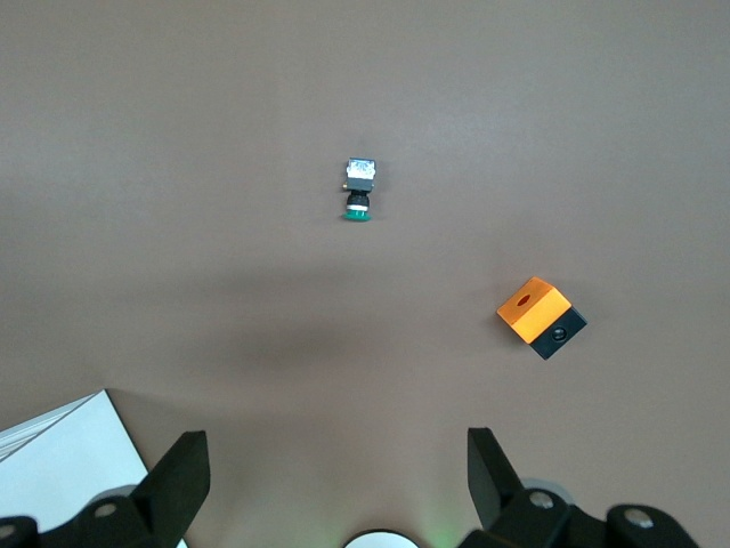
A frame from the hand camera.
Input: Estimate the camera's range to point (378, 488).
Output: 67.9 cm
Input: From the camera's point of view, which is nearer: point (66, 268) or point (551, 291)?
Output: point (551, 291)
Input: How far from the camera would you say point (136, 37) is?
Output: 56.4 cm
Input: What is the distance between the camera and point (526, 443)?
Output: 65.6 cm
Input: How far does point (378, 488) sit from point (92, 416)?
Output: 42.8 cm
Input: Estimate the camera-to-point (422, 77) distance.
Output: 56.2 cm
